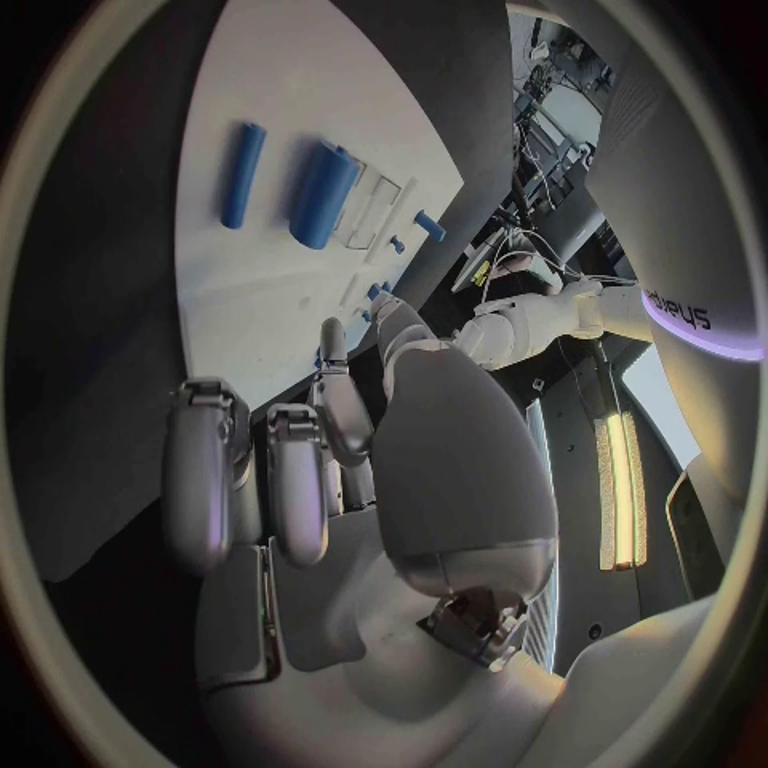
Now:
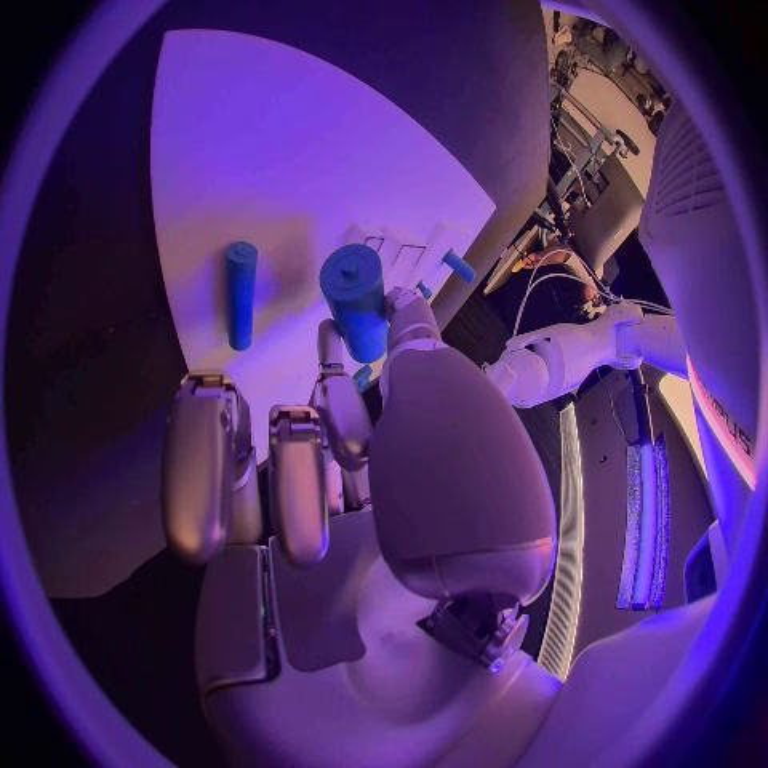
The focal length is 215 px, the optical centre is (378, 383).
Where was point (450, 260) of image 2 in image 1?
[422, 220]
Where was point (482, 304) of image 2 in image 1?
[449, 304]
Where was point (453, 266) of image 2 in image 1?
[425, 227]
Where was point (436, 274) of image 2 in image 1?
[409, 234]
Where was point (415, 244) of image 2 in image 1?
[392, 180]
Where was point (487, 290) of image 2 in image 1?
[454, 289]
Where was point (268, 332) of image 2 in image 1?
[256, 234]
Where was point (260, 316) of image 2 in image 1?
[253, 211]
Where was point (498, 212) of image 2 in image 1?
[466, 189]
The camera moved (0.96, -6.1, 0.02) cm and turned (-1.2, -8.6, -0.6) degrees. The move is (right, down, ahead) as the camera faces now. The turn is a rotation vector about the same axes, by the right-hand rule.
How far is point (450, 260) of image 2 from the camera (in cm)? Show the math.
In image 1: (422, 220)
Lens distortion: too large to triangulate
Depth by eye ≈ 24.0 cm
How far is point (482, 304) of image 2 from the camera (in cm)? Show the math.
In image 1: (449, 304)
Lens distortion: too large to triangulate
Depth by eye ≈ 201.1 cm
